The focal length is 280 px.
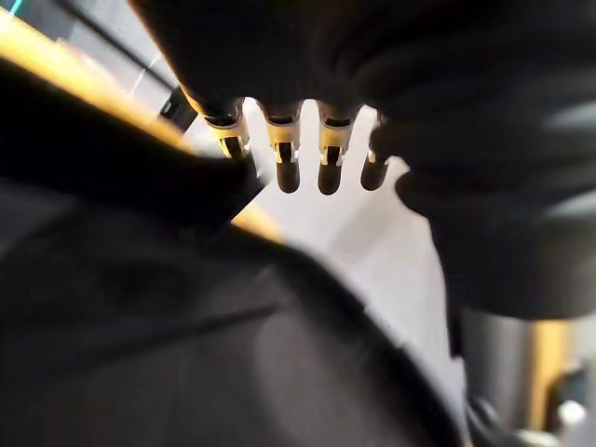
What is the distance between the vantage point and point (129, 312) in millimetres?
122

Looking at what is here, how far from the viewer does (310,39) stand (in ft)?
0.207

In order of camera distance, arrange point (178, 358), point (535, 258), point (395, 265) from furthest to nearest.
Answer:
point (395, 265) → point (178, 358) → point (535, 258)

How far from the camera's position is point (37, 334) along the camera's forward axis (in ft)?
0.325

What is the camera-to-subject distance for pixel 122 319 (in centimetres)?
11.9

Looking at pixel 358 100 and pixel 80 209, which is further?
pixel 80 209

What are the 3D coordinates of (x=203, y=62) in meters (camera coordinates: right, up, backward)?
(-0.026, 0.044, -0.072)

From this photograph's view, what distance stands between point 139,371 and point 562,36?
0.149 m

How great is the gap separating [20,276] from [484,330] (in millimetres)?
202

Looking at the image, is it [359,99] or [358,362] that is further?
[358,362]

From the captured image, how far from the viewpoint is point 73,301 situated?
0.113 m

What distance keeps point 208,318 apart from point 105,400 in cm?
5.0

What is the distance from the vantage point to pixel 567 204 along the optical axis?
3.12 inches

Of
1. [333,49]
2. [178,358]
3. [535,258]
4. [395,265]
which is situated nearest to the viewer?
[333,49]

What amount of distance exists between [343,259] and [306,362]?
445 mm

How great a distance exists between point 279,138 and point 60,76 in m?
0.099

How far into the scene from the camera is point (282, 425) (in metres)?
0.127

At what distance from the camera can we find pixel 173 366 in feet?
0.382

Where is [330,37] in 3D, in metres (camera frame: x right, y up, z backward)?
(0.005, 0.042, -0.061)

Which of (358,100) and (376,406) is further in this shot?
(376,406)

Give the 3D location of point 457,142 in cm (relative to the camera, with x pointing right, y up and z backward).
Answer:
(3.8, 2.2, -7.0)

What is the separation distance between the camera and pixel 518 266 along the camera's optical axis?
0.097 metres

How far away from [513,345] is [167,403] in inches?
5.99
